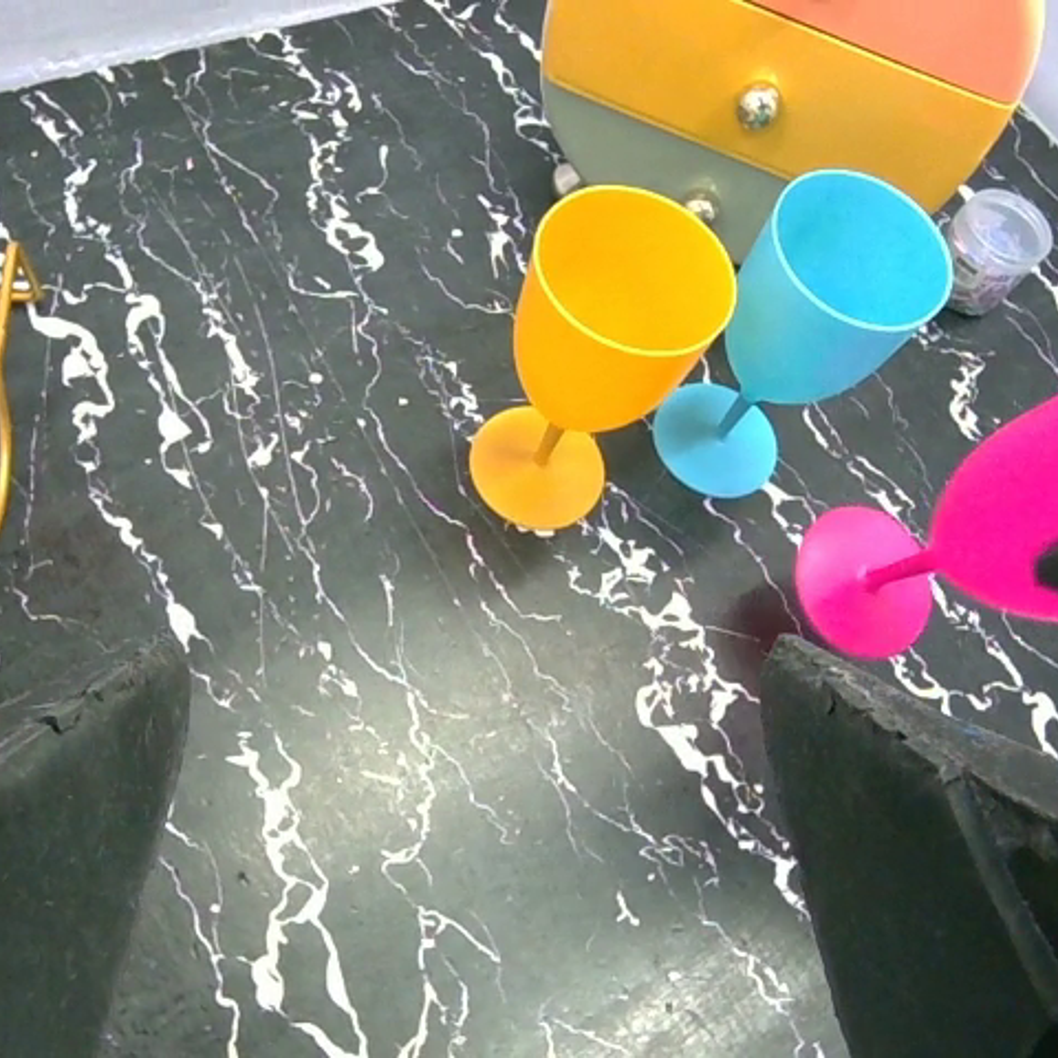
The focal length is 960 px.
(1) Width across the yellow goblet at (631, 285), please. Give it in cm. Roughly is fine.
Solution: 7 cm
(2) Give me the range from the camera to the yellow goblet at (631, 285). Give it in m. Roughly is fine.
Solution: 0.43 m
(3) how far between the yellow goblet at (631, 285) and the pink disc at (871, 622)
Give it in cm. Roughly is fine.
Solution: 20 cm
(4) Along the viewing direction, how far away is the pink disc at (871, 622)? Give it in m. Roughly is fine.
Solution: 0.45 m
